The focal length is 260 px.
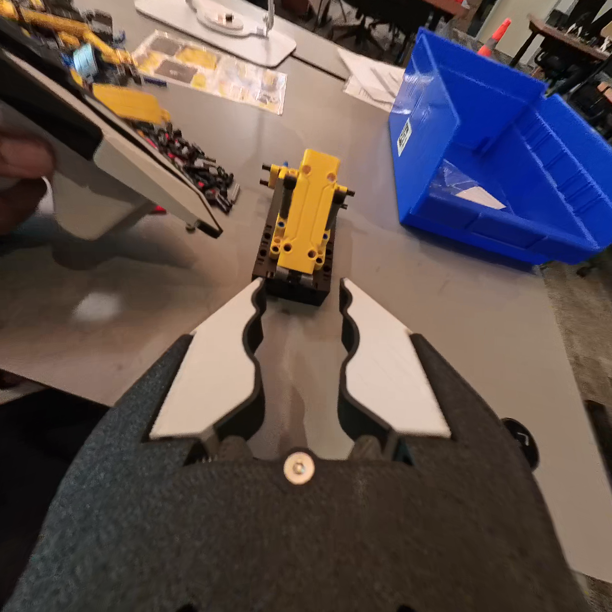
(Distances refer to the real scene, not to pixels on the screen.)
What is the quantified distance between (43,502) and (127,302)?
6.92 inches

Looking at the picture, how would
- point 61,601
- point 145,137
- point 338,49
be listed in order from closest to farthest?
point 61,601 < point 145,137 < point 338,49

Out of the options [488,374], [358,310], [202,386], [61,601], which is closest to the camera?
[61,601]

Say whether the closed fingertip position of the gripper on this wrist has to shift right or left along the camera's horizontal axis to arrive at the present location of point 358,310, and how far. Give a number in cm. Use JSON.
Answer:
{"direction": "right", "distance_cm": 2.2}

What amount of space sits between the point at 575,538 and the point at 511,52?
22.876ft

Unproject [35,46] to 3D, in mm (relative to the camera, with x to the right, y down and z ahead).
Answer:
(-138, -132, 131)

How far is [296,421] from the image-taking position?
16.0cm

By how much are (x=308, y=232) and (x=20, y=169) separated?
14.1 cm

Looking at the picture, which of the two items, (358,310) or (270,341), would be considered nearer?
(358,310)

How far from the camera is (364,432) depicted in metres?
0.072

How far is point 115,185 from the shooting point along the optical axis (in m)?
0.134

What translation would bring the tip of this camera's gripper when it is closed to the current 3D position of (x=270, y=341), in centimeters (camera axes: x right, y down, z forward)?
(-2.5, 3.9, 2.9)

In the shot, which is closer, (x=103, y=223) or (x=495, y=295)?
(x=103, y=223)

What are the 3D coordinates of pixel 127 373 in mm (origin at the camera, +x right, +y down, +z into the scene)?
(-104, 39, 150)

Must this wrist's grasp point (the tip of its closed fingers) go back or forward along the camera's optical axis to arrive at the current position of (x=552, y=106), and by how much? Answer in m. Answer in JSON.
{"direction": "forward", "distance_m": 0.200}

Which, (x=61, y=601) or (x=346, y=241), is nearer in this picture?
(x=61, y=601)

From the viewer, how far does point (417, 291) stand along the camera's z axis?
0.798ft

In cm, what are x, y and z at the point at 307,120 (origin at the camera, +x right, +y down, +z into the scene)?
(0.2, -25.5, 35.4)

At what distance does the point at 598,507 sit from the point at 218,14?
0.760m

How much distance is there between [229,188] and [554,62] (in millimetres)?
5039

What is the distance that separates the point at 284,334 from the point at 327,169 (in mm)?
112

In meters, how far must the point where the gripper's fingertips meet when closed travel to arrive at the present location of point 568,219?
0.340

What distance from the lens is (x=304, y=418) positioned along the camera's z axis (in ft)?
0.531

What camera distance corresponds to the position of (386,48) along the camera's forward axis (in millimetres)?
3121

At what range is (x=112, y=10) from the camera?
1.204ft

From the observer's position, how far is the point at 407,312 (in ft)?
0.745

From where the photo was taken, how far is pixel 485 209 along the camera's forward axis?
247 mm
